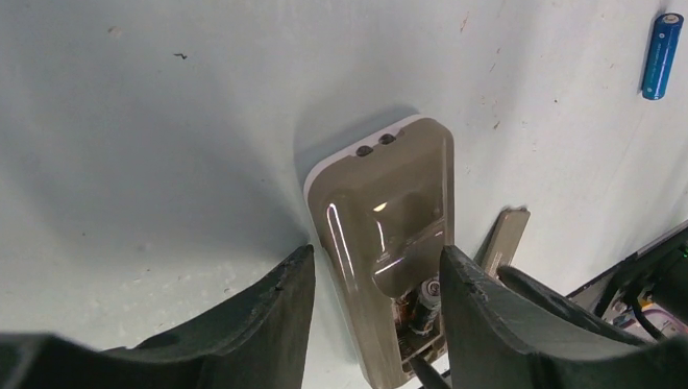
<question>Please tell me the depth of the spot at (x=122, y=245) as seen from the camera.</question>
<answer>Somewhere near 11.5 centimetres.</answer>
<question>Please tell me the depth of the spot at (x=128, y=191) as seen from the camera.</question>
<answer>Somewhere near 10.9 centimetres.</answer>
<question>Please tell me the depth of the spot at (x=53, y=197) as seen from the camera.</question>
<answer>Somewhere near 10.1 centimetres.</answer>
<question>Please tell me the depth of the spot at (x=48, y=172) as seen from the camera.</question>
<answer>Somewhere near 9.8 centimetres.</answer>
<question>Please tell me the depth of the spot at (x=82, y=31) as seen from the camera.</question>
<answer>Somewhere near 8.7 centimetres.</answer>
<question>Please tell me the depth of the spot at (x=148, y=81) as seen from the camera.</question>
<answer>Somewhere near 9.8 centimetres.</answer>
